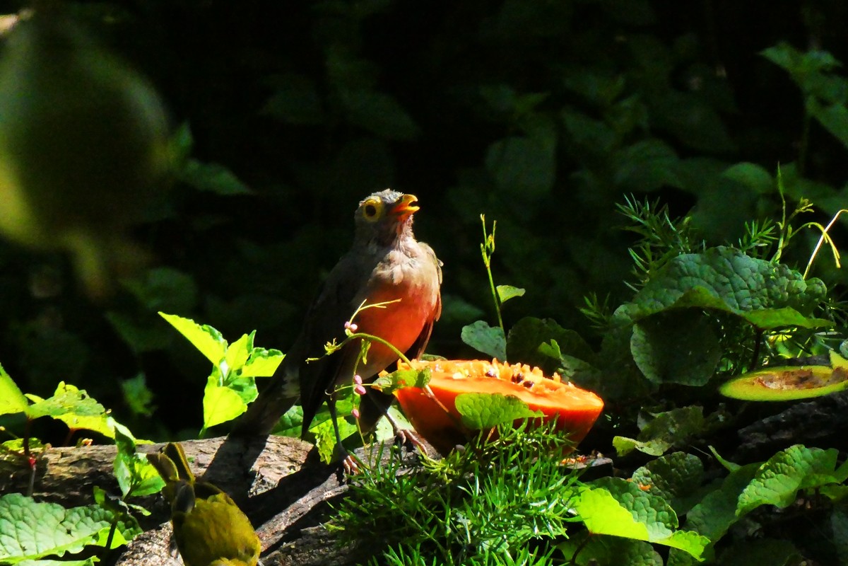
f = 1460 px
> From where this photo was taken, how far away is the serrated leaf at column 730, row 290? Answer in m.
1.068
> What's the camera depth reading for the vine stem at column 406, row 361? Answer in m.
1.009
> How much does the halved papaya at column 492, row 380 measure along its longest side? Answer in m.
0.144
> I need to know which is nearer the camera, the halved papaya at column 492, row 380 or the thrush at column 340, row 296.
halved papaya
